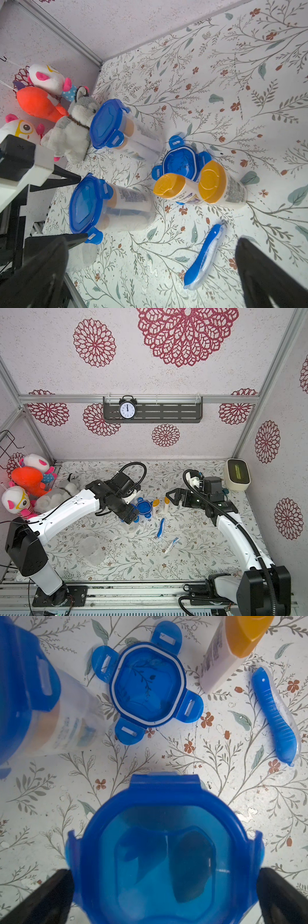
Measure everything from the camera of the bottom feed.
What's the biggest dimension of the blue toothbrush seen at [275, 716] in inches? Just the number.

4.1

